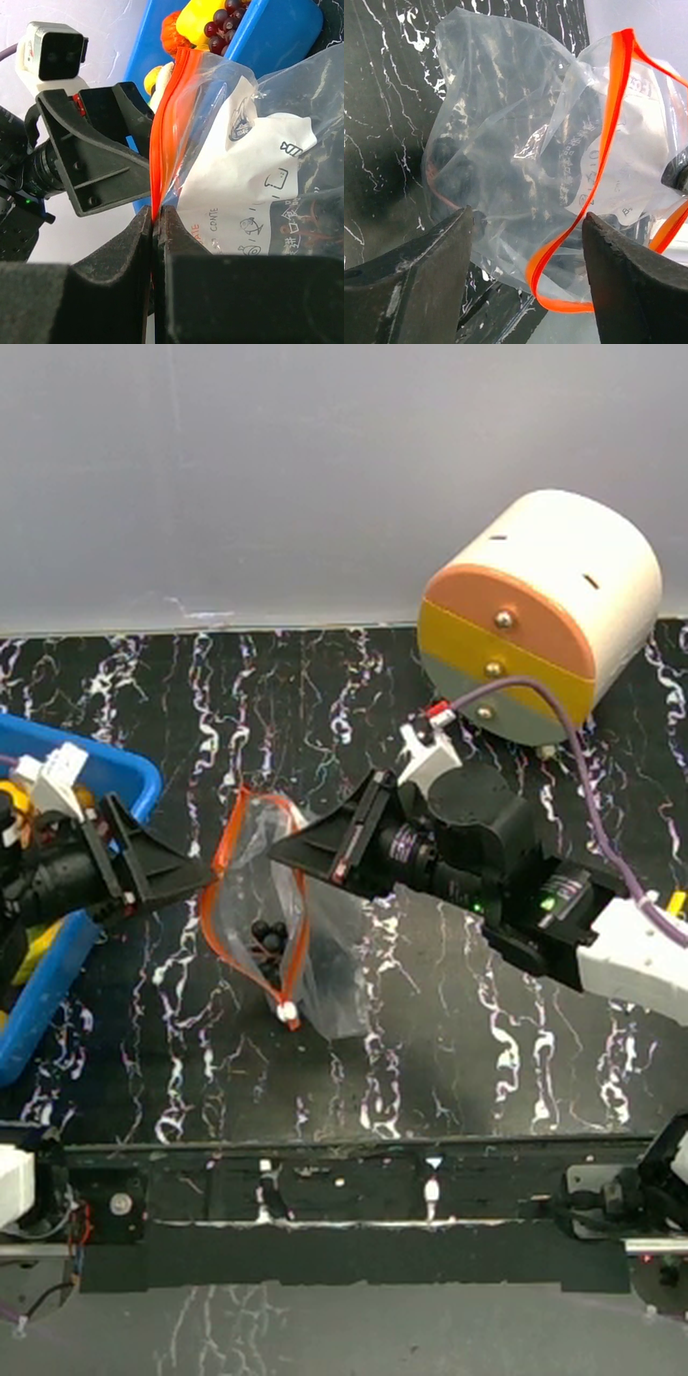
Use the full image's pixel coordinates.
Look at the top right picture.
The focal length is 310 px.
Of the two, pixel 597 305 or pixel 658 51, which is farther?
pixel 658 51

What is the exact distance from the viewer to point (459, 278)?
0.121m

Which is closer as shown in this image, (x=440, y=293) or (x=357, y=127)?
(x=440, y=293)

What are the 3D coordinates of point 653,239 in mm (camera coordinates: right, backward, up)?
(93, -206, -46)

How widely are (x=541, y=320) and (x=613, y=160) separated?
1.445 ft

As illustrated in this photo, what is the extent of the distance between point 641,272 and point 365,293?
59 mm

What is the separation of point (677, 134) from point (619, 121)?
1.36 inches

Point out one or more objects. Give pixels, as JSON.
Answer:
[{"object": "zipper", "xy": [568, 236]}]

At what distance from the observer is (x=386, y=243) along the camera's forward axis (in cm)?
30.1

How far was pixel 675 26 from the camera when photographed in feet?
2.207

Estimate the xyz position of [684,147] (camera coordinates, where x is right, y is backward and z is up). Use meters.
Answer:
(0.093, -0.167, 0.014)

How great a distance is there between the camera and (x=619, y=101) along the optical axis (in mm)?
138

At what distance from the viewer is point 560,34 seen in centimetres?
61.9

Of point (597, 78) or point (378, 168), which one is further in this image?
point (378, 168)

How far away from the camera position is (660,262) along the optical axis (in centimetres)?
8.0

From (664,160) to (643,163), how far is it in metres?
0.012

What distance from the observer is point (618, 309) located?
7.8 cm

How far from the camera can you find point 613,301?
0.083 m
